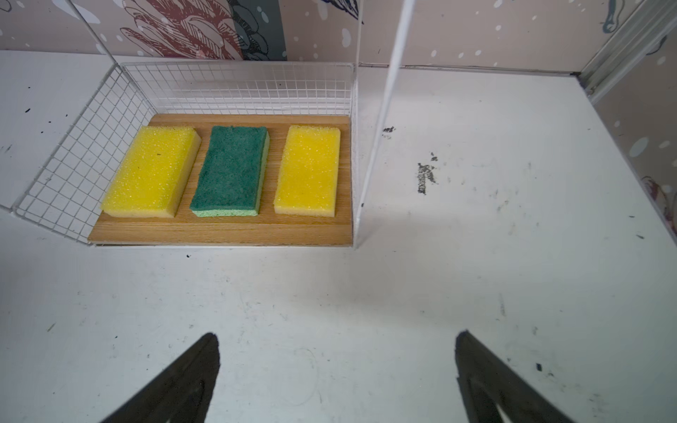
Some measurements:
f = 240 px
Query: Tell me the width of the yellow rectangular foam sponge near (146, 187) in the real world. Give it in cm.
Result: Approximately 7.9 centimetres.
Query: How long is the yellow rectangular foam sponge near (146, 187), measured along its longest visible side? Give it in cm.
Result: I'd guess 11.8 centimetres.
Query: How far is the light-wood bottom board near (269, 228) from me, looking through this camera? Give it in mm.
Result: 269 millimetres or so.
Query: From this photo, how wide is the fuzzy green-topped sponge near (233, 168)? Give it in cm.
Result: 7.3 centimetres
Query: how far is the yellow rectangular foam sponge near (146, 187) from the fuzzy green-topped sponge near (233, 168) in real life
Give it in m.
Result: Approximately 0.098 metres.
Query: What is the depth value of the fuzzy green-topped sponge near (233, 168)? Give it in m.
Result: Roughly 0.283 metres.
